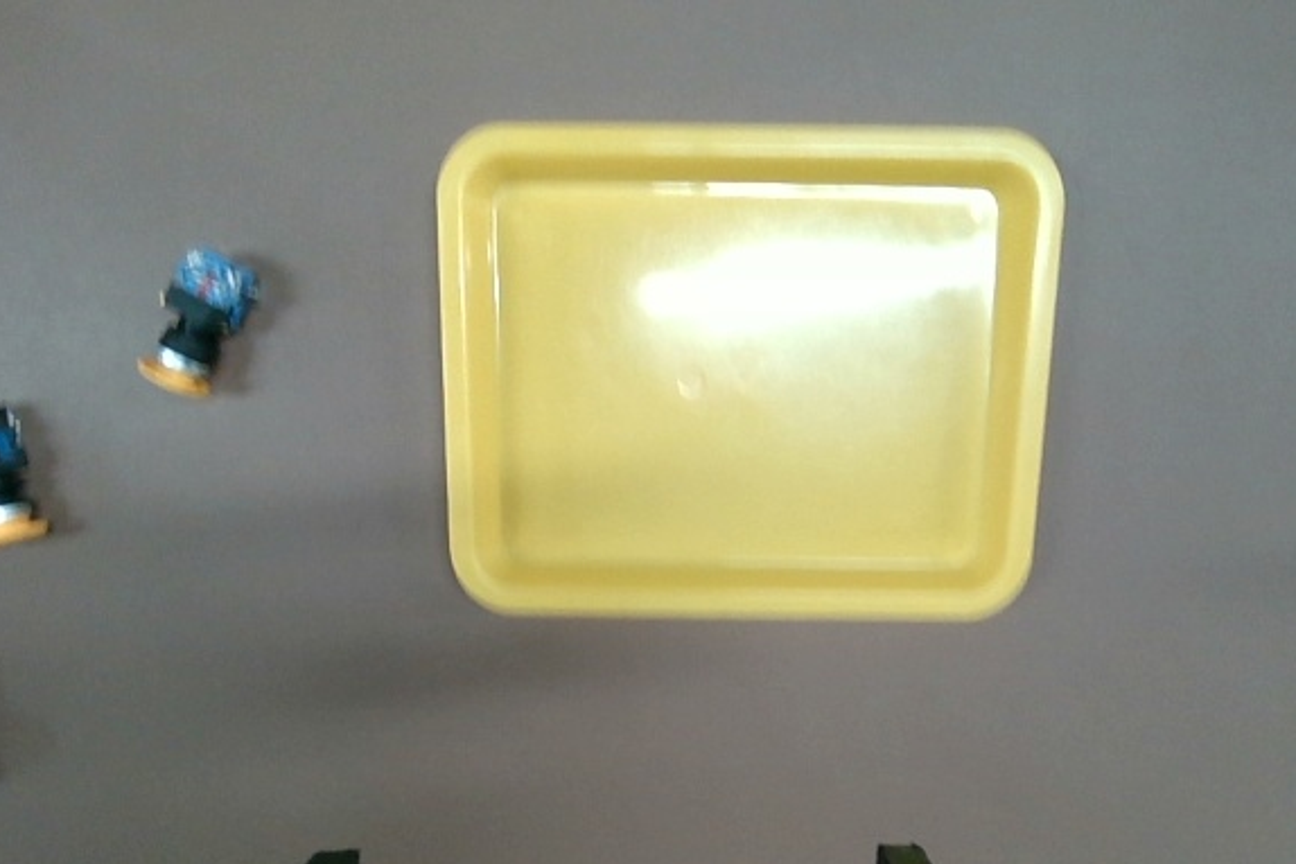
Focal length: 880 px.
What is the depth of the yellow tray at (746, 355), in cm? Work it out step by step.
Actual size ≈ 33.1 cm
Edge pixels: (446, 368), (1046, 374)
Size in pixels = √((1046 - 446)² + (374 - 368)²) = 600 px
Depth = focal length · actual size / size in pixels = 880 · 33.1 / 600 = 48.5 cm
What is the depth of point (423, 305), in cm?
49.7
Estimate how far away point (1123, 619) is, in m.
0.528
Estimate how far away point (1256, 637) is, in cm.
52.9
